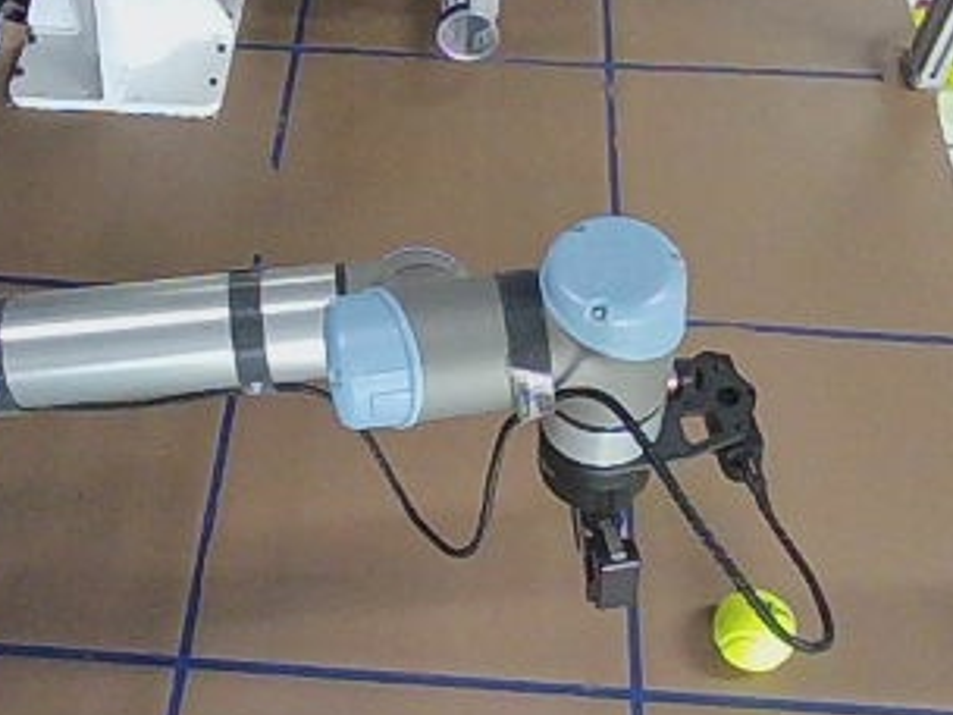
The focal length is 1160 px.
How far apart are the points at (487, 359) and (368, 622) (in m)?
0.51
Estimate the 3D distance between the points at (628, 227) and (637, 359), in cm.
6.9
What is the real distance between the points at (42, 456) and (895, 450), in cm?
84.3
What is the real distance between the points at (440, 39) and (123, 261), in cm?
50.5
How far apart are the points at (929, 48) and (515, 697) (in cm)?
94.6
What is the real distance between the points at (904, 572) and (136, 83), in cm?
101.4
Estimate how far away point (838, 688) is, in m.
1.01
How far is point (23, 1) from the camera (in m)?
1.43
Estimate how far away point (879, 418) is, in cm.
116.5
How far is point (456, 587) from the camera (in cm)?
106.0
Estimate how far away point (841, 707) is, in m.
1.00
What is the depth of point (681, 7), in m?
1.53
